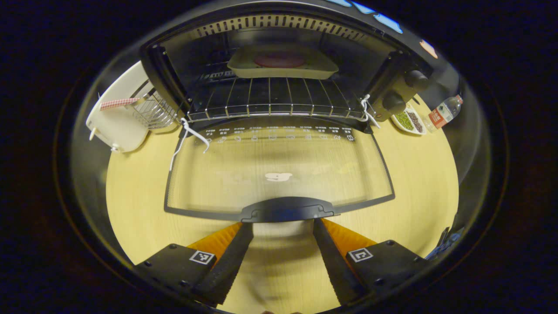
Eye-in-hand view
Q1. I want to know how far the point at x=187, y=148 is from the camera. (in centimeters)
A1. 17.9 cm

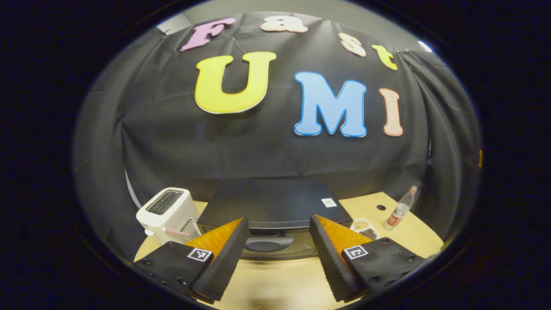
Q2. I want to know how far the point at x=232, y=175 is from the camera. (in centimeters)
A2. 53.9 cm

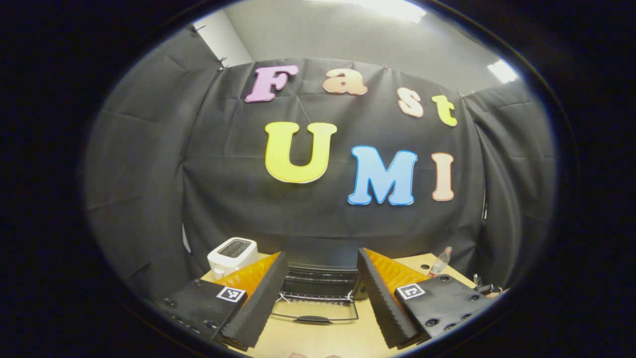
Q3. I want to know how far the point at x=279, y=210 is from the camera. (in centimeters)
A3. 72.5 cm

